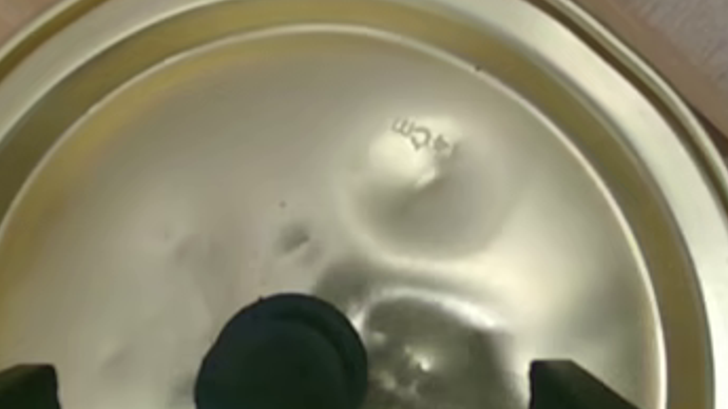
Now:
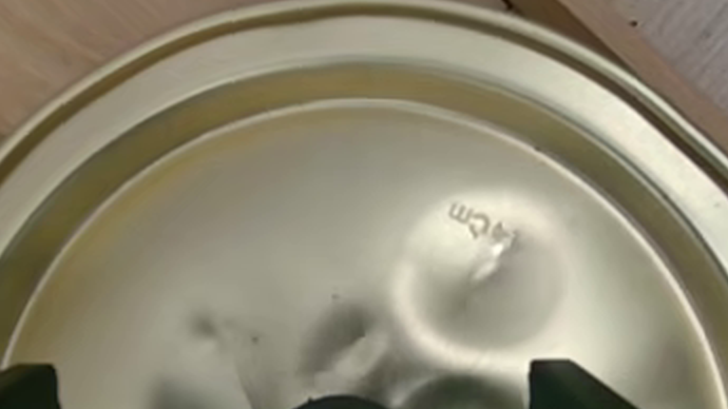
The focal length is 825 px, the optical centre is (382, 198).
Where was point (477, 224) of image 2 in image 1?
[419, 137]
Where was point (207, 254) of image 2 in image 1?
[167, 170]
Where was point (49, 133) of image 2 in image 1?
[19, 61]
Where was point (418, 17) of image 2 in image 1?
out of view
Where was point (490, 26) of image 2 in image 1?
out of view
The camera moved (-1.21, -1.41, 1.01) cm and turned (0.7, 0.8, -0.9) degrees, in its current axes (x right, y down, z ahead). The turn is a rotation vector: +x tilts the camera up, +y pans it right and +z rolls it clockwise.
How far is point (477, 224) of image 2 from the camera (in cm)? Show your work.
Same point in image 1: (419, 137)
Lens distortion: small
Without the rotation = (419, 137) rotated by (-0.7, -0.8, 0.9) degrees = (408, 148)
Shift in y = 148 − 224 = -76 px
Pixels from centre = 148 − 198 = -50 px
Depth = (focal length × move down − pixels from centre × move ahead) / shift = (825 × (-1.41) − (-50) × 1.01) / (-76) = (-1163.25 − (-50.5)) / (-76) = -1112.75 / (-76) = 14.6 cm
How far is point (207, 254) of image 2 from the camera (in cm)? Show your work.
Same point in image 1: (167, 170)
Lens distortion: small
Without the rotation = (167, 170) rotated by (-0.7, -0.8, 0.9) degrees = (155, 177)
Shift in y = 177 − 254 = -77 px
Pixels from centre = 177 − 198 = -21 px
Depth = (focal length × move down − pixels from centre × move ahead) / shift = (825 × (-1.41) − (-21) × 1.01) / (-77) = (-1163.25 − (-21.21)) / (-77) = -1142.04 / (-77) = 14.8 cm
